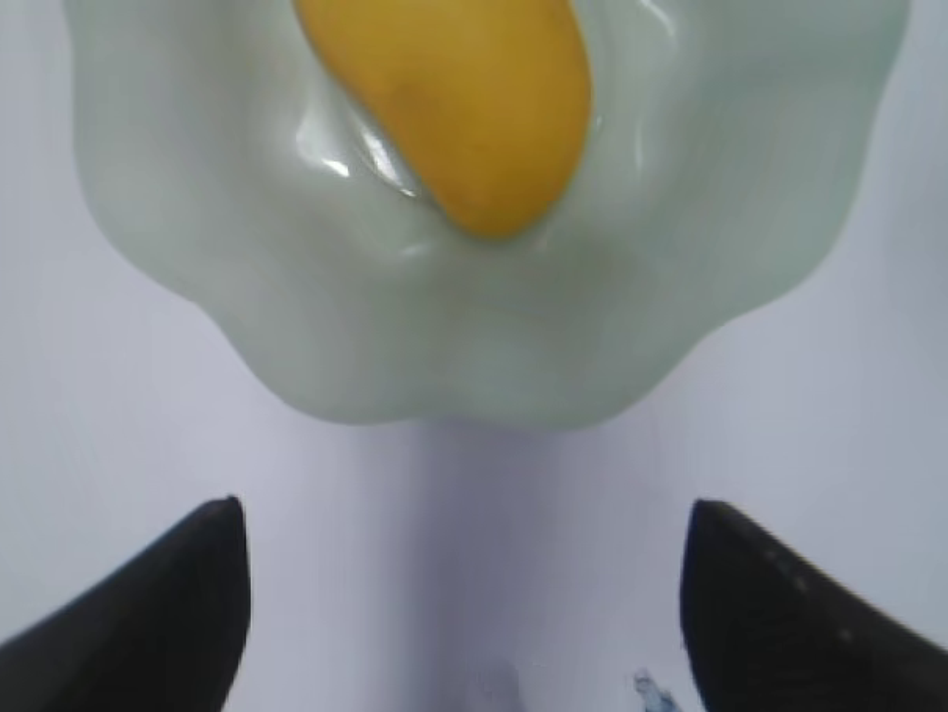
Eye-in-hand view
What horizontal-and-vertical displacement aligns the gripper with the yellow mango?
right 0.2 in, up 2.5 in

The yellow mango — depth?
7.5 in

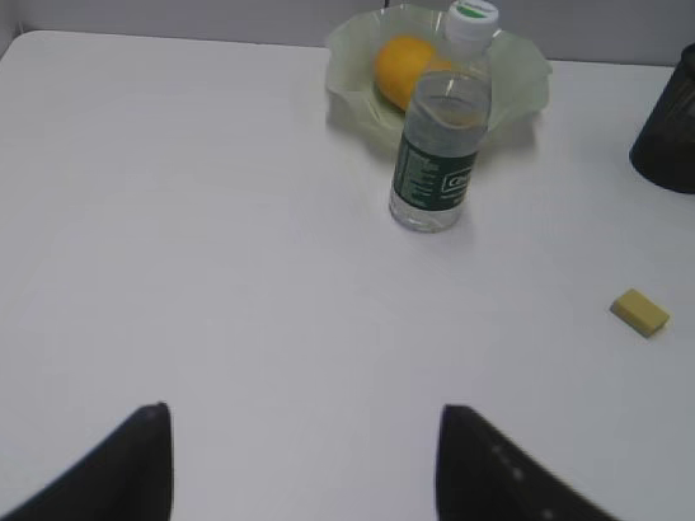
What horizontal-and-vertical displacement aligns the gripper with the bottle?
right 4.2 in, up 1.3 in

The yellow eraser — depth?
17.6 in

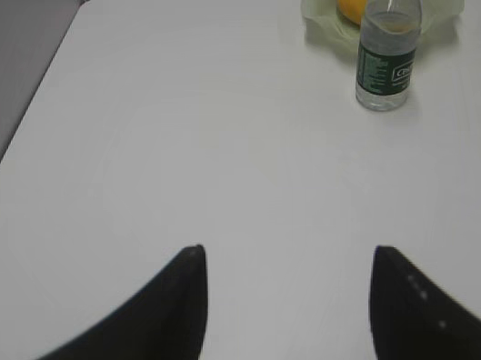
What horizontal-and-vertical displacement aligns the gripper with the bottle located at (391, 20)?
right 4.1 in, up 1.7 in

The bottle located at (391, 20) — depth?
16.8 in

